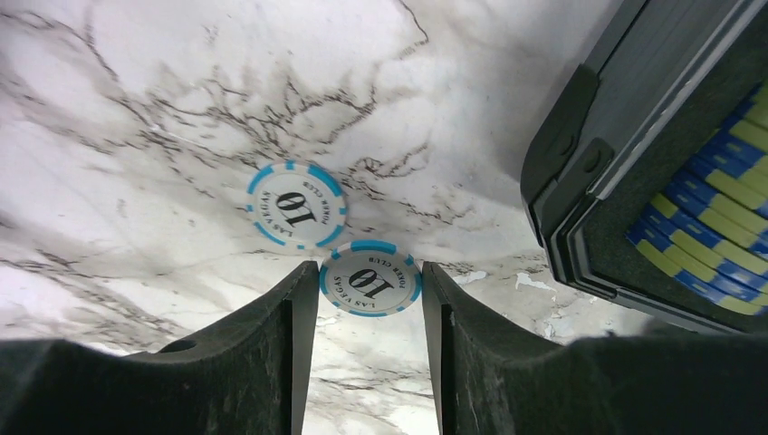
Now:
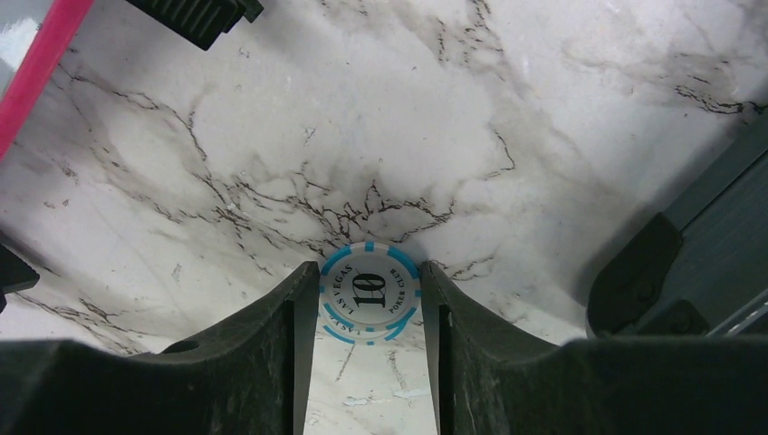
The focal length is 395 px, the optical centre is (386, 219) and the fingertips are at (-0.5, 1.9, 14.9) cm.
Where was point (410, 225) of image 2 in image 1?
[336, 122]
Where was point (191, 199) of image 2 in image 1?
[114, 126]
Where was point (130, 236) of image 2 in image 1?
[67, 176]
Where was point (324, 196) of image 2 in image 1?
[243, 102]
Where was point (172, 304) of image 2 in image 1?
[126, 242]
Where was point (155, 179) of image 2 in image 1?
[72, 109]
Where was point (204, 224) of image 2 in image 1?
[134, 151]
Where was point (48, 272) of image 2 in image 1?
[1, 226]
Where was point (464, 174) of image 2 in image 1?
[378, 55]
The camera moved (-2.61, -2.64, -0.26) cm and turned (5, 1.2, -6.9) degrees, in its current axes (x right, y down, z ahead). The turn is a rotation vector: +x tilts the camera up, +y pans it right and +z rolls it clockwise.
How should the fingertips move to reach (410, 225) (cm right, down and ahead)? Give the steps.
Same point in image 1: (336, 122)
Lens distortion: small
With the camera's turn undone = (336, 122) rotated by (-5, -1.2, 6.9) degrees = (338, 152)
Parallax in y = 152 - 225 = -73 px
Pixels from centre = 152 - 219 = -67 px
Depth = (focal length * move down - pixels from centre * move ahead) / parallax = (395 * (-2.64) - (-67) * (-0.26)) / (-73) = (-1042.8 - 17.42) / (-73) = -1060.22 / (-73) = 14.5 cm
Right of the camera = (x - centre x) * depth / focal length = (410 - 386) * 14.5 / 395 = 0.9 cm
Down from the camera = (y - centre y) * depth / focal length = (225 - 219) * 14.5 / 395 = 0.2 cm
From the fingertips = (right, down, depth) - fingertips = (0.9, 0.2, 14.5) - (-0.5, 1.9, 14.9) = (1.4, -1.7, -0.4) cm
Is that point where the fingertips would close? maybe
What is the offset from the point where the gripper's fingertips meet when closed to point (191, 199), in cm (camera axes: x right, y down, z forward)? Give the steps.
Same point in image 1: (114, 126)
Lens distortion: small
With the camera's turn undone = (114, 126) rotated by (-5, -1.2, 6.9) degrees = (118, 129)
Parallax in x = 118 - 191 = -73 px
Pixels from centre = 118 - 386 = -268 px
Depth = (focal length * move right - pixels from centre * move ahead) / parallax = (395 * (-2.61) - (-268) * (-0.26)) / (-73) = (-1030.95 - 69.68) / (-73) = -1100.63 / (-73) = 15.1 cm
Right of the camera = (x - centre x) * depth / focal length = (191 - 386) * 15.1 / 395 = -7.5 cm
Down from the camera = (y - centre y) * depth / focal length = (199 - 219) * 15.1 / 395 = -0.8 cm
From the fingertips = (right, down, depth) - fingertips = (-7.5, -0.8, 15.1) - (-0.5, 1.9, 14.9) = (-7.0, -2.7, 0.2) cm
Is that point where the fingertips would close? no
